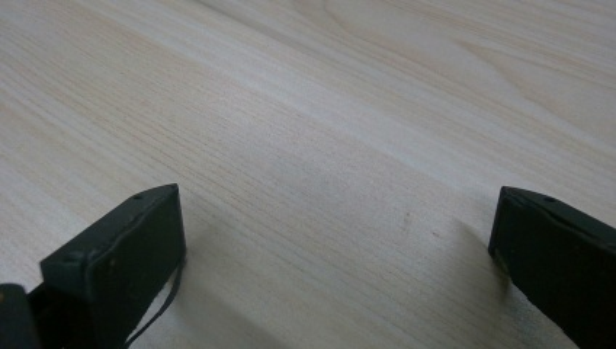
[INFO] excess range of the surface at (484, 70) relative to the surface at (544, 307) (centimeters): 6.0
[INFO] more remote of the surface at (494, 252) and the surface at (403, 106): surface at (403, 106)
[INFO] estimated depth of the surface at (254, 186) (centimeters): 10.7
[INFO] distance from camera to the surface at (519, 167) (centimeters): 10.8
[INFO] camera-to-surface at (201, 163) distance (centimeters): 11.2
